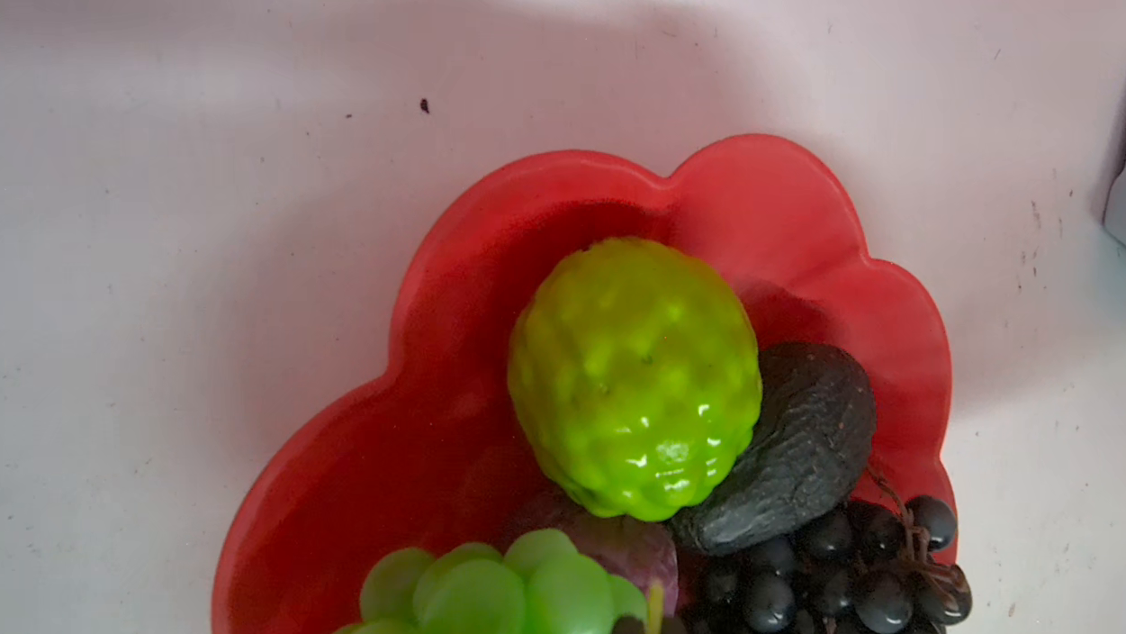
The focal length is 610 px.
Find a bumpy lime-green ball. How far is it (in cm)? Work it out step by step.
Pixel: (635, 347)
Edges: (577, 253), (698, 502)
Span in pixels = sqrt((698 - 577)**2 + (502 - 253)**2) = 277 px
Physical span ~ 7.1 cm
Distance from the camera = focal length * physical span / span in pixels = 610 * 7.1 / 277 = 15.6 cm
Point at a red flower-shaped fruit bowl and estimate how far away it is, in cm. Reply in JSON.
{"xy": [317, 515], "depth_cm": 14.6}
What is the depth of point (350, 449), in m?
0.147
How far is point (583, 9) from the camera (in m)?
0.206
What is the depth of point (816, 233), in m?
0.212
